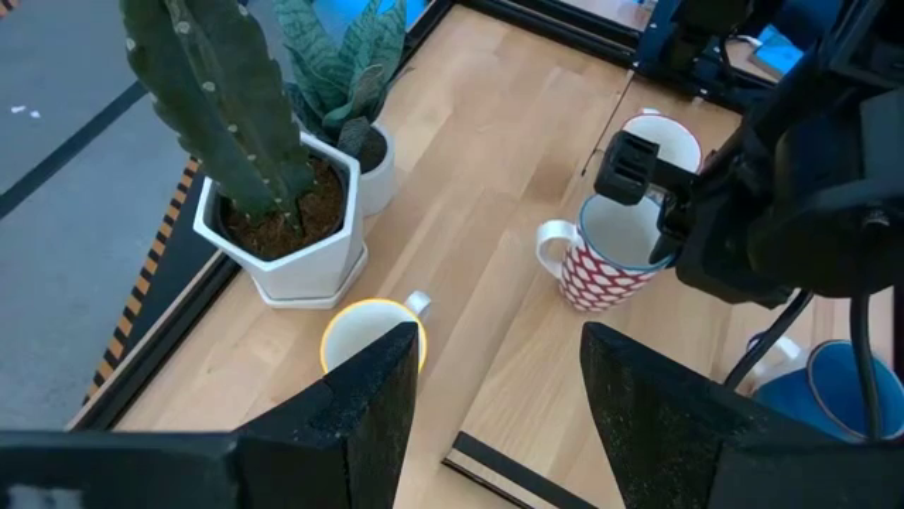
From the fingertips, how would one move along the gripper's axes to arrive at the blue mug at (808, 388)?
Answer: 11.8 inches to the right, 7.4 inches down and 9.5 inches forward
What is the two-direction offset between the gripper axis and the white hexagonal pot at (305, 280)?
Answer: 6.0 inches to the left and 4.3 inches down
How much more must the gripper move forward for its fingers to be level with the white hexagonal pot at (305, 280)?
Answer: 11.8 inches
